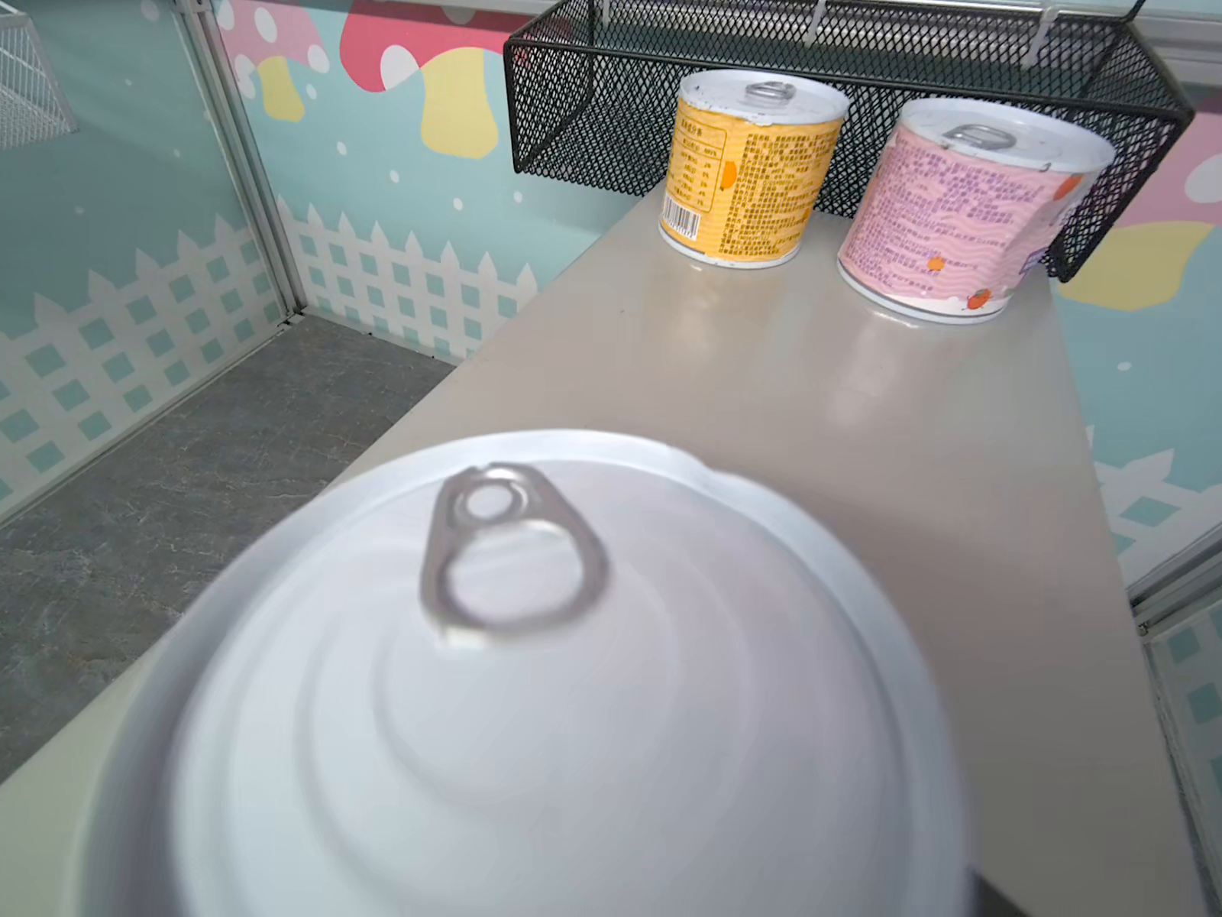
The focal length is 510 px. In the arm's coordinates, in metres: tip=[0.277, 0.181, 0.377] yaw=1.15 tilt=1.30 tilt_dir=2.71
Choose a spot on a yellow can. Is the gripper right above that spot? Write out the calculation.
Yellow can: at (759, 122)
Where the gripper would land: (547, 765)
Error right in the picture: about 0.086 m
Error up in the picture: about 0.200 m
Picture right, in the arm's axes = (cos(yaw), sin(yaw)) = (cos(1.15), sin(1.15)) = (0.408, 0.913)
Picture up, in the arm's axes = (-sin(yaw), cos(yaw)) = (-0.913, 0.408)
Move = error right * picture right + error up * picture up = 0.086 * (0.408, 0.913) + 0.200 * (-0.913, 0.408) = (-0.148, 0.160) m
Target = tip + move = (0.277, 0.181) + (-0.148, 0.160) = (0.129, 0.341) m
Distance to move = sqrt((-0.148)^2 + 0.160^2) = 0.218 m
Lined up (within 0.02 m)? 0.218 >= 0.02, so no
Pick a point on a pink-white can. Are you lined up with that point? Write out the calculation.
Pink-white can: at (988, 173)
Where the gripper would land: (547, 765)
Error right in the picture: about 0.161 m
Error up in the picture: about 0.163 m
Picture right, in the arm's axes = (cos(yaw), sin(yaw)) = (cos(1.15), sin(1.15)) = (0.408, 0.913)
Picture up, in the arm's axes = (-sin(yaw), cos(yaw)) = (-0.913, 0.408)
Move = error right * picture right + error up * picture up = 0.161 * (0.408, 0.913) + 0.163 * (-0.913, 0.408) = (-0.083, 0.213) m
Target = tip + move = (0.277, 0.181) + (-0.083, 0.213) = (0.194, 0.394) m
Distance to move = sqrt((-0.083)^2 + 0.213^2) = 0.229 m
Lined up (within 0.02 m)? 0.229 >= 0.02, so no
